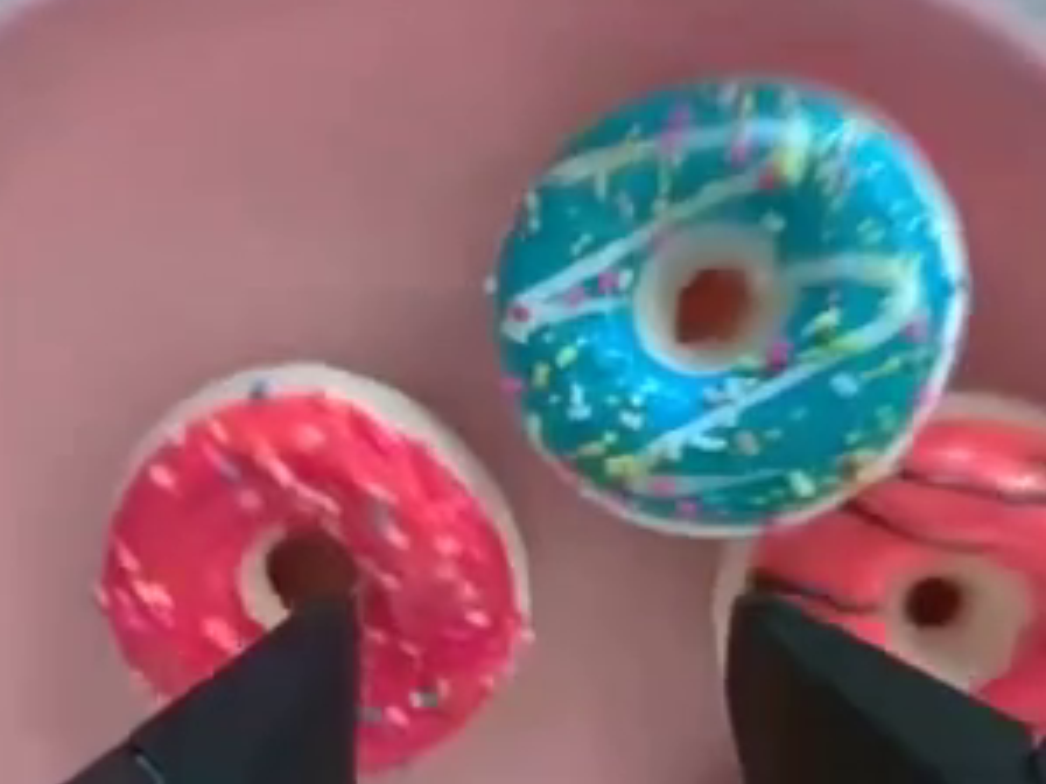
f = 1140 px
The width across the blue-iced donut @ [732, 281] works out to 4.7 cm.
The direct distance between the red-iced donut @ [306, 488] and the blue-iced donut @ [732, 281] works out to 5.0 cm.
